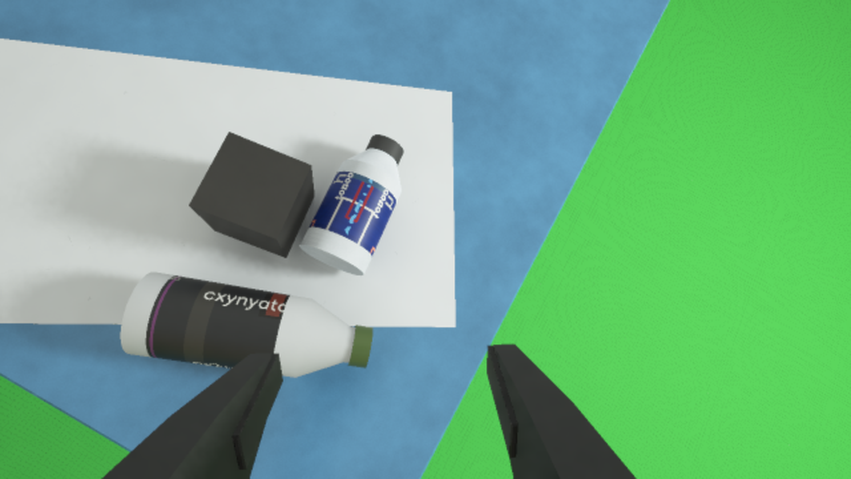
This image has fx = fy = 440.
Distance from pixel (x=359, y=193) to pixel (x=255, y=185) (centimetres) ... 7.2
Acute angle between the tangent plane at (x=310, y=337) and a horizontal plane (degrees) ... 26
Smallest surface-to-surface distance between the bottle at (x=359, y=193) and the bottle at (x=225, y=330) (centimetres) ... 3.3
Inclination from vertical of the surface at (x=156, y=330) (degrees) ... 69
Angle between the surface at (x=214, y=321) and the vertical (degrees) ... 87
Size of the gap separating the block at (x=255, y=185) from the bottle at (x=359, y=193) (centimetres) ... 1.0
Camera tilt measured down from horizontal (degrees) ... 72
